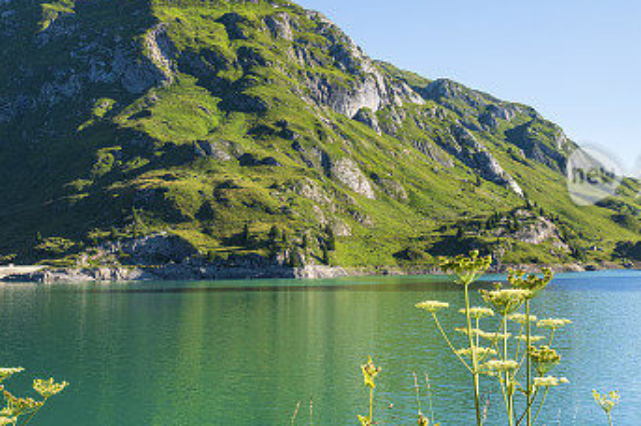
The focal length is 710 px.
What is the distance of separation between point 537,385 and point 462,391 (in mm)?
43986

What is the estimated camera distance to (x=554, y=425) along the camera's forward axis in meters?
39.8

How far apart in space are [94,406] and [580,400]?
3066cm

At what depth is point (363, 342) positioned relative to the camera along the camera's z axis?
76573 millimetres

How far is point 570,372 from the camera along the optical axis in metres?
58.3

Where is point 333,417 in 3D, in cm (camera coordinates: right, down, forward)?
(48, 1197, 4270)

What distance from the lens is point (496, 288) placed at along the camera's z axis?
670 cm

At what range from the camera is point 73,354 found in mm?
67444

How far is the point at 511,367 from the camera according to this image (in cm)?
650

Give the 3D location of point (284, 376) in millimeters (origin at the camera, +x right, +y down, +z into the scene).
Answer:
(-3109, 12843, 56576)

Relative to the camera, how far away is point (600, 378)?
2203 inches

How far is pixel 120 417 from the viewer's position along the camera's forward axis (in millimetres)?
42306

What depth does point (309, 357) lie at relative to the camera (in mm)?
66212

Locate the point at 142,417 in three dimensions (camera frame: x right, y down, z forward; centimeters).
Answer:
(-1079, 1229, 4226)
